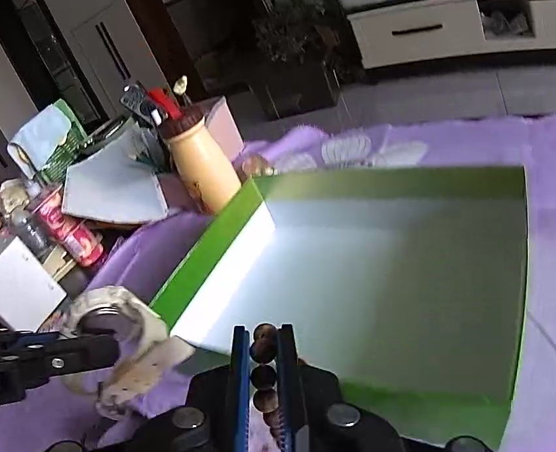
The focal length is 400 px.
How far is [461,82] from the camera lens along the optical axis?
61.94 inches

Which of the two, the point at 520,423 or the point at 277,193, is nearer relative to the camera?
the point at 520,423

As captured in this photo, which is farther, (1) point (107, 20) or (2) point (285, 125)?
(1) point (107, 20)

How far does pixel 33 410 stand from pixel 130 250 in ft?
0.871

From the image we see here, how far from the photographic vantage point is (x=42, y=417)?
35.0cm

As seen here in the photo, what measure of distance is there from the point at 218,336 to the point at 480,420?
0.249m

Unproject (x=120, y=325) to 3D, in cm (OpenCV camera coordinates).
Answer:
(-8.7, 5.4, 20.6)

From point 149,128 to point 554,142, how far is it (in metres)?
0.573

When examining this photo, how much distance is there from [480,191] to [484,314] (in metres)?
0.105

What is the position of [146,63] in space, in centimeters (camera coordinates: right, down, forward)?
(-92.0, -115.0, 258.7)

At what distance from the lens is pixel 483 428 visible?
17.7cm

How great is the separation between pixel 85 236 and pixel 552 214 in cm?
60.5

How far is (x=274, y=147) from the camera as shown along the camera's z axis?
2.008ft

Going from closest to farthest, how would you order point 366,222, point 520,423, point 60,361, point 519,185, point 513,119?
point 60,361 < point 520,423 < point 519,185 < point 366,222 < point 513,119

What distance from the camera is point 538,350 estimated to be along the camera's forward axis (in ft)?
0.767

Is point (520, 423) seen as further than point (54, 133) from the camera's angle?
No

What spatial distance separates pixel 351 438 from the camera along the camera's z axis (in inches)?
2.81

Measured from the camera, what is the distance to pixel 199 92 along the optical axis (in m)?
2.856

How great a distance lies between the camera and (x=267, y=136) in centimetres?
185.0

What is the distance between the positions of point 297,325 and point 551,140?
1.216 feet

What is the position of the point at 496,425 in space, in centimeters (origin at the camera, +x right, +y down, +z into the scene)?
(11.5, 10.3, 17.0)

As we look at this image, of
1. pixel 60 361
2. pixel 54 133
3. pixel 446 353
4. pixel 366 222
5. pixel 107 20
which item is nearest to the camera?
pixel 60 361

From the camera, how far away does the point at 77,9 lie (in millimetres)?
2426
